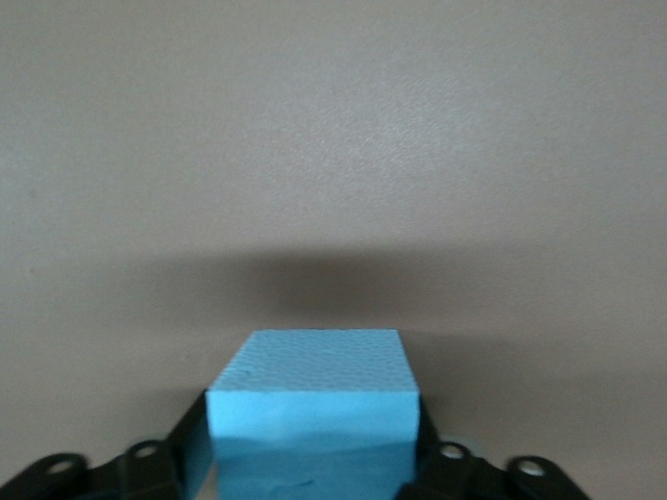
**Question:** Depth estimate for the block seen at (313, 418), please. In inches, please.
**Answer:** roughly 4.5 inches

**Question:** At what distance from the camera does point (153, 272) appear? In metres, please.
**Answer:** roughly 0.158 metres

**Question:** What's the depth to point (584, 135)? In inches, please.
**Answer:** roughly 5.7 inches

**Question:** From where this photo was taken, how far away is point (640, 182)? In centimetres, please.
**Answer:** roughly 14.6 centimetres

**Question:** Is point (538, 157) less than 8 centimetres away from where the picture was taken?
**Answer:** nope

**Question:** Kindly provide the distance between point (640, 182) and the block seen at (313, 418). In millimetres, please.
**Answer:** roughly 142 millimetres

